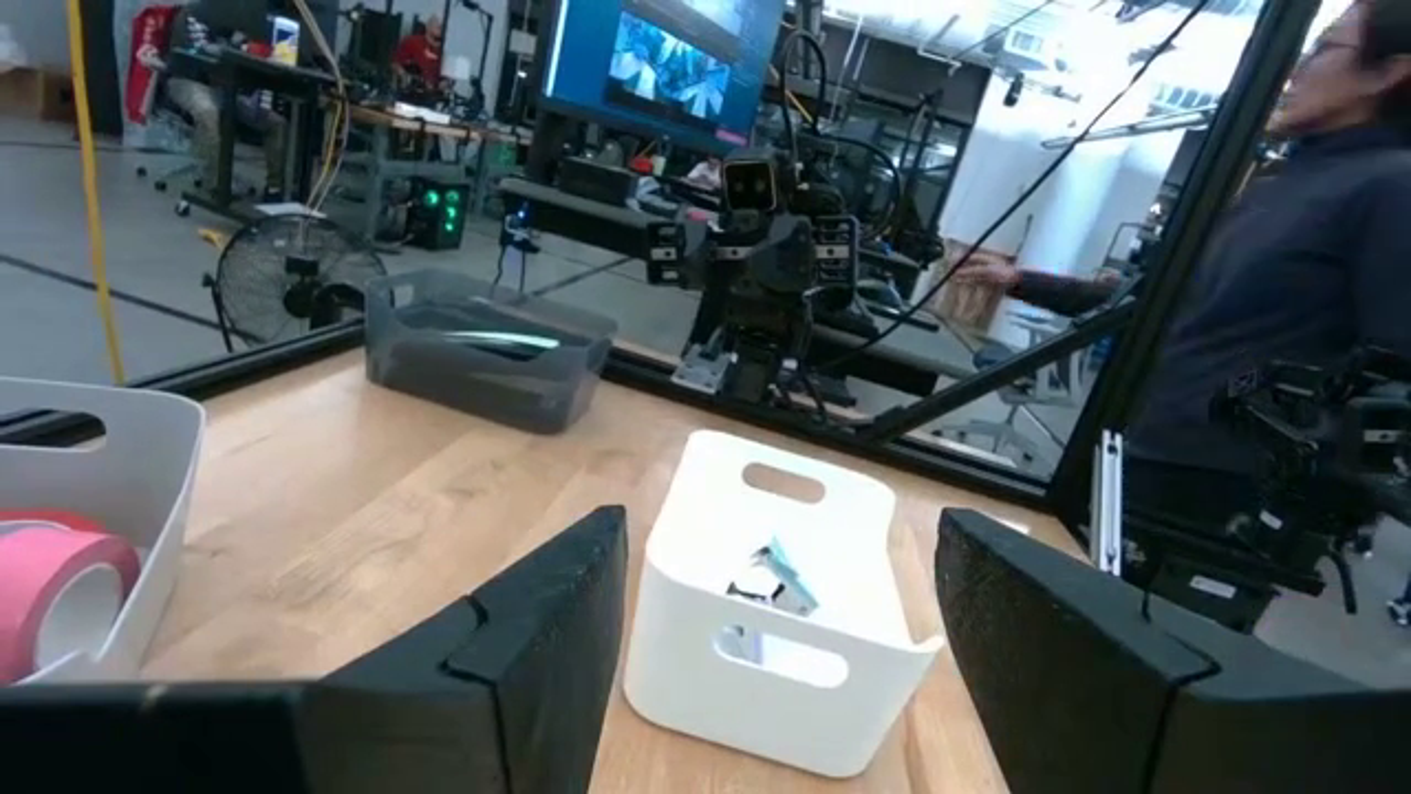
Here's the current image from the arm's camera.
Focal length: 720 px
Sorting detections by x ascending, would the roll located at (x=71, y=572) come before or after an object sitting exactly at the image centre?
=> before
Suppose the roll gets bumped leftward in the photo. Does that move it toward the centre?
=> no
